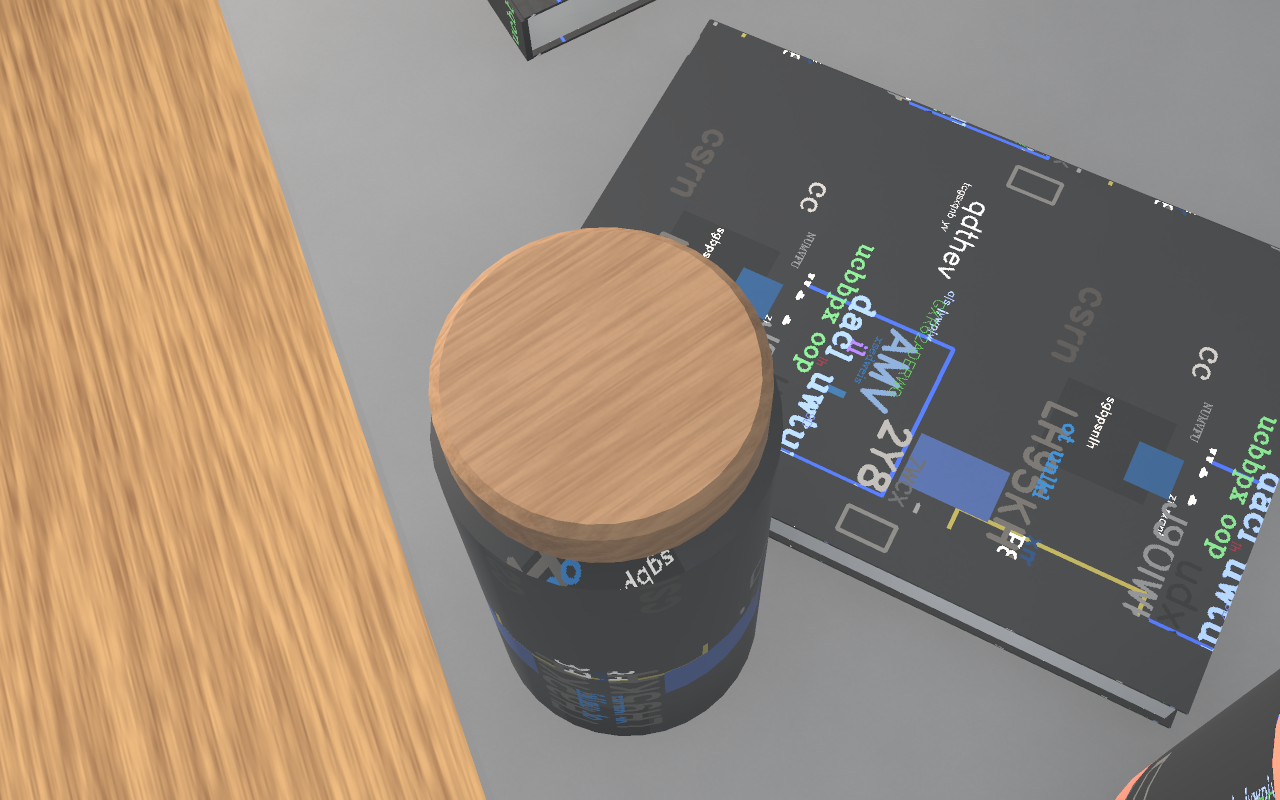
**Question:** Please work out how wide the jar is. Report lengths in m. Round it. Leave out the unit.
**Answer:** 0.06

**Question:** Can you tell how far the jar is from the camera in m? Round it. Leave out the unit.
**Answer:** 0.25

